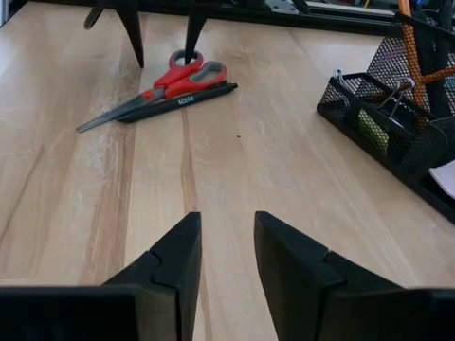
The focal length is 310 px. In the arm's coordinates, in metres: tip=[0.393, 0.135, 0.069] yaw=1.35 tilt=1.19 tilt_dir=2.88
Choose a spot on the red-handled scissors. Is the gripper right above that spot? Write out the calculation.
Red-handled scissors: pixel (190, 79)
Where the gripper would land: (203, 316)
Offset right in the image ~ -0.013 m
Offset up in the image ~ 0.230 m
Image right, in the arm's axes = (cos(yaw), sin(yaw)) = (cos(1.35), sin(1.35)) = (0.219, 0.976)
Image up, in the arm's axes = (-sin(yaw), cos(yaw)) = (-0.976, 0.219)
Move = offset right * image right + offset up * image up = -0.013 * (0.219, 0.976) + 0.230 * (-0.976, 0.219) = (-0.227, 0.038) m
Target = tip + move = (0.393, 0.135) + (-0.227, 0.038) = (0.166, 0.173) m
Distance to move = sqrt((-0.227)**2 + 0.038**2) = 0.230 m
Lined up (within 0.02 m)? 0.230 >= 0.02, so no
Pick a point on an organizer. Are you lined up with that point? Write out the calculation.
Organizer: pixel (419, 117)
Where the gripper would land: (203, 316)
Offset right in the image ~ 0.202 m
Offset up in the image ~ 0.177 m
Image right, in the arm's axes = (cos(yaw), sin(yaw)) = (cos(1.35), sin(1.35)) = (0.219, 0.976)
Image up, in the arm's axes = (-sin(yaw), cos(yaw)) = (-0.976, 0.219)
Move = offset right * image right + offset up * image up = 0.202 * (0.219, 0.976) + 0.177 * (-0.976, 0.219) = (-0.129, 0.236) m
Target = tip + move = (0.393, 0.135) + (-0.129, 0.236) = (0.264, 0.371) m
Distance to move = sqrt((-0.129)**2 + 0.236**2) = 0.269 m
Lined up (within 0.02 m)? 0.269 >= 0.02, so no
